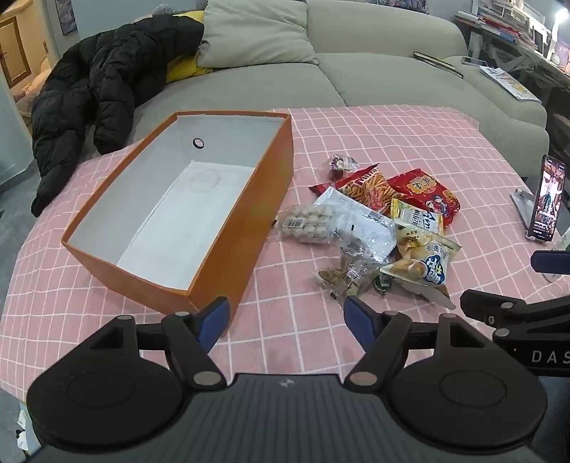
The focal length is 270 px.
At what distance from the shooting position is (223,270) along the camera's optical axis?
9.53 inches

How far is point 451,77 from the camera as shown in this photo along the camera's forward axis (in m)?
0.80

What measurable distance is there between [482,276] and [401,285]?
0.14m

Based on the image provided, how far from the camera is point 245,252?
0.949 ft

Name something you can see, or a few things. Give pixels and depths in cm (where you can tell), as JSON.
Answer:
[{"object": "stand", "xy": [523, 205]}, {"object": "pink checked tablecloth", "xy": [392, 135], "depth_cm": 50.9}]

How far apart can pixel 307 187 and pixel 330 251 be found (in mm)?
127

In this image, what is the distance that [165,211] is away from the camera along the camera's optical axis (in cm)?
39.9

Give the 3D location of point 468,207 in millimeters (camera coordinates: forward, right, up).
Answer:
(377, 312, 55)

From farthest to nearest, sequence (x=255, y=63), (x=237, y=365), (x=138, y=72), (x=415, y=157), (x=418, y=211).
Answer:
1. (x=255, y=63)
2. (x=138, y=72)
3. (x=415, y=157)
4. (x=418, y=211)
5. (x=237, y=365)

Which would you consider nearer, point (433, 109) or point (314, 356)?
point (314, 356)

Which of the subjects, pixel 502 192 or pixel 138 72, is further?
pixel 138 72

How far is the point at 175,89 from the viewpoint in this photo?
2.406ft

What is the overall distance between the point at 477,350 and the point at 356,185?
332 mm

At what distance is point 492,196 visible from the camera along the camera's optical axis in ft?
1.29

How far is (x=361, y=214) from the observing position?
340 mm

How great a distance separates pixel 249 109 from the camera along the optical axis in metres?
0.61

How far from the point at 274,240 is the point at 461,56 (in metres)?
1.47

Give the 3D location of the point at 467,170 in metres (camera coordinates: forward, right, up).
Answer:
(0.437, 0.368, 0.141)
